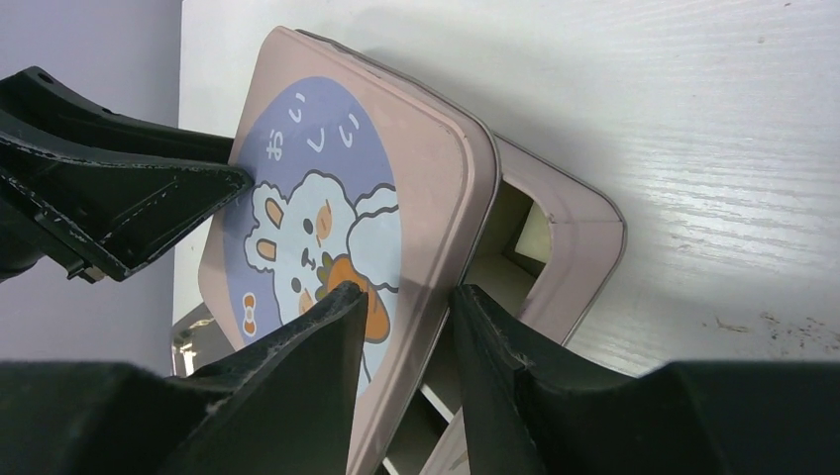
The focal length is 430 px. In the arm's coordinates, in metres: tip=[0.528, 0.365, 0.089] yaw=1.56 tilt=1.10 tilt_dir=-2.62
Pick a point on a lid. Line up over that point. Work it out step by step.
Lid: at (368, 158)
Where the gripper would land: (408, 289)
Gap right in the image ≈ -0.019 m
Gap up in the image ≈ 0.048 m
Image right, in the arm's axes = (cos(yaw), sin(yaw)) = (cos(1.56), sin(1.56)) = (0.011, 1.000)
Image up, in the arm's axes = (-sin(yaw), cos(yaw)) = (-1.000, 0.011)
Move = gap right × image right + gap up × image up = -0.019 × (0.011, 1.000) + 0.048 × (-1.000, 0.011) = (-0.048, -0.018) m
New position = tip + move = (0.528, 0.365) + (-0.048, -0.018) = (0.480, 0.347) m
Length of the move = √((-0.048)² + (-0.018)²) = 0.051 m
Lined up before moving (within 0.02 m)? 0.051 ≥ 0.02, so no
